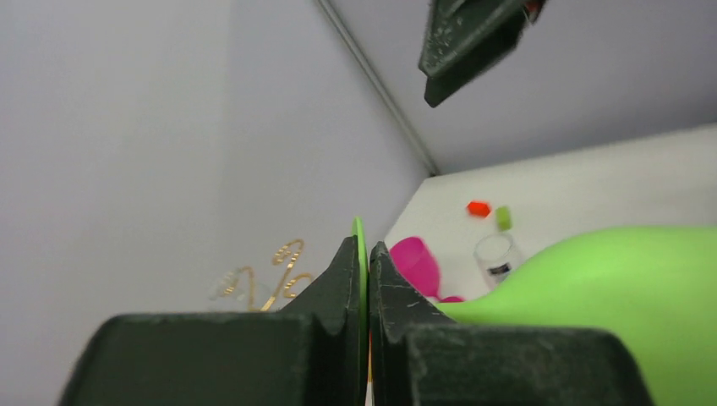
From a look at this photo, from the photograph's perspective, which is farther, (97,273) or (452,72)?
(97,273)

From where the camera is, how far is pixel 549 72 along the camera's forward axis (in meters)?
0.808

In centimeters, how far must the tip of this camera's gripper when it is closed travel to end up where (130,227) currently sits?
65.9

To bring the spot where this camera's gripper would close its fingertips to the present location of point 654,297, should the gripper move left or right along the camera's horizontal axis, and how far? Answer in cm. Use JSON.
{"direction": "right", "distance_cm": 10.1}

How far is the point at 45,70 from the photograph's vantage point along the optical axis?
0.591 meters

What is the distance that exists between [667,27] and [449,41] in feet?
2.254

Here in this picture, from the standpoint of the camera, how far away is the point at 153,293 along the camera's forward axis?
0.670 m

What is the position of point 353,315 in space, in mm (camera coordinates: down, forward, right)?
(24, 78, -2)

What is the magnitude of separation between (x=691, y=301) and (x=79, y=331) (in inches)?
30.36

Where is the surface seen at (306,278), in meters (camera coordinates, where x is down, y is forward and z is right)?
(0.180, 0.872, -0.138)

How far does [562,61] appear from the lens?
77.8 cm

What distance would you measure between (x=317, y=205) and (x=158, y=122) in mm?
389

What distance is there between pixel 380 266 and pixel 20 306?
704 millimetres

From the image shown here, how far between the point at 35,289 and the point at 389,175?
0.817 m

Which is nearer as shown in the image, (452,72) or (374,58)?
(452,72)

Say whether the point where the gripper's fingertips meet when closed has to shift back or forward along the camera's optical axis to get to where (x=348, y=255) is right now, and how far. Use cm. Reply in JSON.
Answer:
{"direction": "back", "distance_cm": 2.6}

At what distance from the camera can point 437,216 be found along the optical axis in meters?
0.973

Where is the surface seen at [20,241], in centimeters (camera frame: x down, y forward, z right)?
(5.9, 55.8, -53.1)

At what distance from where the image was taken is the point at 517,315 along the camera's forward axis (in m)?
0.138

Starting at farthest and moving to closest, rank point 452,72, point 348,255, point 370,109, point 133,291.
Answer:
point 370,109
point 133,291
point 452,72
point 348,255

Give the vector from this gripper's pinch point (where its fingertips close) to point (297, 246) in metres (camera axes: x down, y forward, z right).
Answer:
(0.083, 0.714, -0.159)

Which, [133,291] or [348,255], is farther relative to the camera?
[133,291]

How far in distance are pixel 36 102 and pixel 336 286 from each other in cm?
73.4

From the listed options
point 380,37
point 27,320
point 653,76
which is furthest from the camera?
point 380,37

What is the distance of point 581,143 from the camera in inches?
34.78

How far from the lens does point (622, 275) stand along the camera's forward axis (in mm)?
131

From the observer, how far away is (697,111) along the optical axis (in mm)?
714
